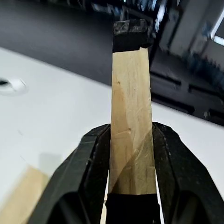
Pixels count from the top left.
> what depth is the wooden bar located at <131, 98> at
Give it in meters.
0.101 meters
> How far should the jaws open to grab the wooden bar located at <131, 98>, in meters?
0.027 meters
